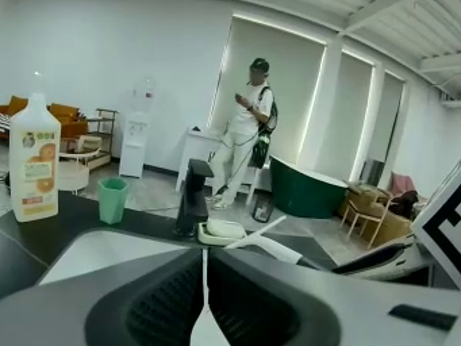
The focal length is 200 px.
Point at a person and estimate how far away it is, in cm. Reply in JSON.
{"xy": [248, 122], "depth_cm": 227.7}
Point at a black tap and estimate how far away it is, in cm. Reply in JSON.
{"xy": [193, 193], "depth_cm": 45.3}
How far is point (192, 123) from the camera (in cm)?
313.6
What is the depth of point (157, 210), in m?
2.139
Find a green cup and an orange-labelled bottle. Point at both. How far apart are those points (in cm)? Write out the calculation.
Green cup: pixel (112, 200), depth ≈ 44.5 cm
Orange-labelled bottle: pixel (35, 162), depth ≈ 35.1 cm
Offset in the image plane ≈ 16.1 cm
Depth offset = 44.5 − 35.1 = 9.4 cm
Straight-line distance = √(offset in the image plane² + depth offset²) = √(16.1² + 9.4²) = 18.6 cm
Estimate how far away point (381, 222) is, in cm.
211.8
